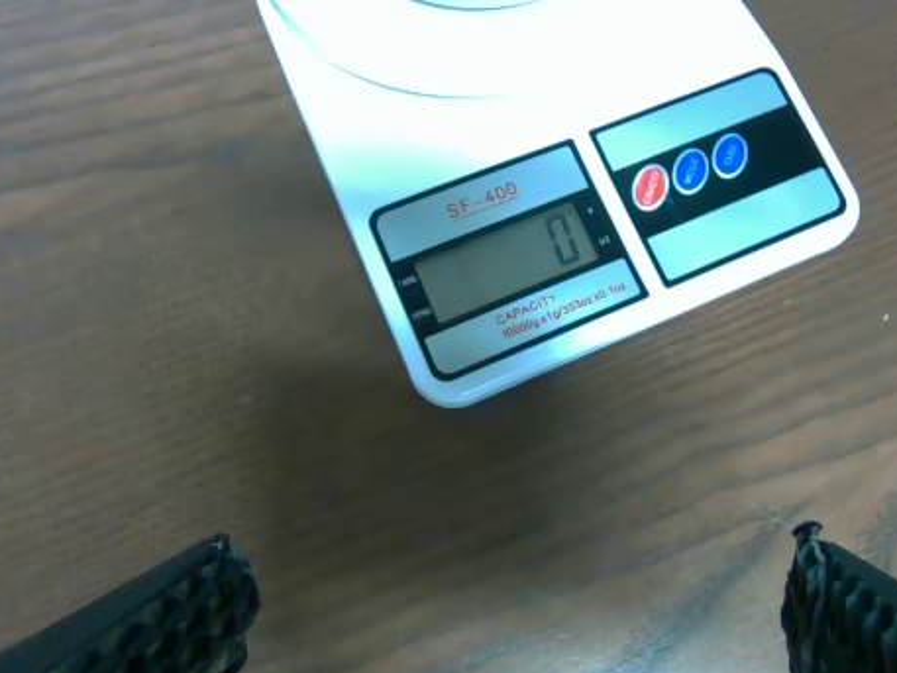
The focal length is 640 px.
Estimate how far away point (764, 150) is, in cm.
20.3
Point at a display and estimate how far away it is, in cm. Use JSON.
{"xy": [536, 248], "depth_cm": 19.1}
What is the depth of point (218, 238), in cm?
20.8
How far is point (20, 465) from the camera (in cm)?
18.4
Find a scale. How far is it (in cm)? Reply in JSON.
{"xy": [583, 167], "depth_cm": 19.7}
